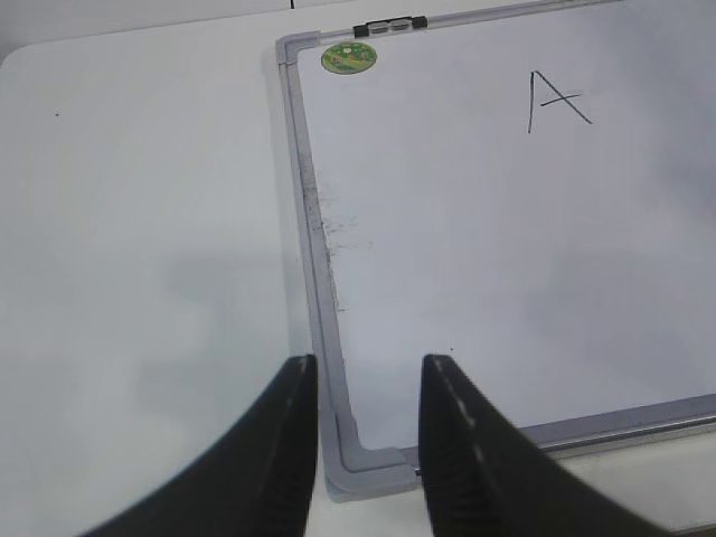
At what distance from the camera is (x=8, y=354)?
36.3cm

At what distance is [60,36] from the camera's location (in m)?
0.618

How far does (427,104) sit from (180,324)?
0.280 m

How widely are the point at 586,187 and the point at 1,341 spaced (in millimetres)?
423

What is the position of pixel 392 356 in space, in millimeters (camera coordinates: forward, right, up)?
(335, 21, -65)

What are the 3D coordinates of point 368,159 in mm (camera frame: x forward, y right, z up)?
(448, 9, 74)

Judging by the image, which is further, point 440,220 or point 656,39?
point 656,39

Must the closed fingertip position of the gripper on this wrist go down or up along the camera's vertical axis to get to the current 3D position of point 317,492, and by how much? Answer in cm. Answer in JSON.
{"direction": "down", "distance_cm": 9.2}

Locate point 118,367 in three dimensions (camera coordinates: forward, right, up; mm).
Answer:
(350, -152, -74)

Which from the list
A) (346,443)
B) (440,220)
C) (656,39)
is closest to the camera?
(346,443)

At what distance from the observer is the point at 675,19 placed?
0.540 m

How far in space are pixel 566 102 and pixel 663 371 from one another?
25.2 cm

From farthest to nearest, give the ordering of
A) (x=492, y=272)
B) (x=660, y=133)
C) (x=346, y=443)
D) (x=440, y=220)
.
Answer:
(x=660, y=133), (x=440, y=220), (x=492, y=272), (x=346, y=443)

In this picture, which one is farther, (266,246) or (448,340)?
(266,246)

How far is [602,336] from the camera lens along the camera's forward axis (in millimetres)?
333

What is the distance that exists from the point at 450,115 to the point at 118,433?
34.8cm

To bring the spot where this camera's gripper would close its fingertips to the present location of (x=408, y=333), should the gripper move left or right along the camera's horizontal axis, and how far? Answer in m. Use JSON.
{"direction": "right", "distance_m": 0.029}

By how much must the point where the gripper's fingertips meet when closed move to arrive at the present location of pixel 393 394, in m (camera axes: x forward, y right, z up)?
(0.199, 0.018, -0.048)

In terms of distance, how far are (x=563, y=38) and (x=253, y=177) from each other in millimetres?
327

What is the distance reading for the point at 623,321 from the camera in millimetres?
338

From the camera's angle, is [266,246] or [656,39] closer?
[266,246]

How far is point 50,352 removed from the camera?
362 mm

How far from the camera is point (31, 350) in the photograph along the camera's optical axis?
0.364 m

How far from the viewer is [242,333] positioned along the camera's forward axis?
14.14 inches

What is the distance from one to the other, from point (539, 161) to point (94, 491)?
372mm

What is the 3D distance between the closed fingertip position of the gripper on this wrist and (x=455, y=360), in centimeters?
21.9

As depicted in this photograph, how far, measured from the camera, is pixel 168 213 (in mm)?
436
